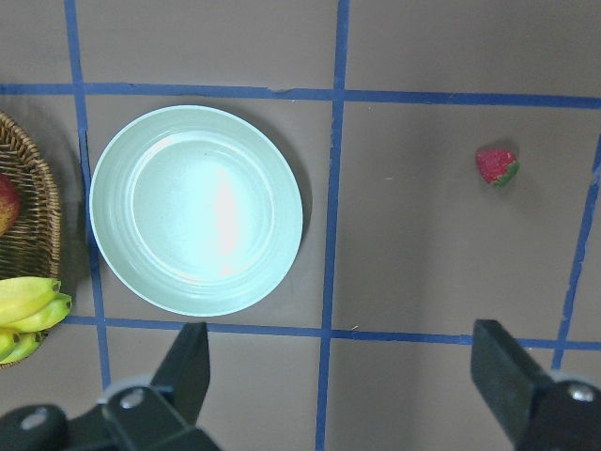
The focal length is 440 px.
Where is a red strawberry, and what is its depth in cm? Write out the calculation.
Pixel: (498, 163)
Edges: (497, 149), (497, 185)
Apparent span = 185 - 149 = 36 px
Real span: about 3.1 cm
Distance from the camera = focal length * real span / apparent span = 440 * 3.1 / 36 = 37.9 cm
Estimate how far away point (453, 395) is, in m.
0.464
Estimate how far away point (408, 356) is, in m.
0.455
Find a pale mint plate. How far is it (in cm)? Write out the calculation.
Pixel: (197, 210)
Edges: (90, 210), (300, 210)
Apparent span = 300 - 90 = 210 px
Real span: about 19.2 cm
Distance from the camera = focal length * real span / apparent span = 440 * 19.2 / 210 = 40.2 cm
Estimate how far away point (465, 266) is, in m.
0.426
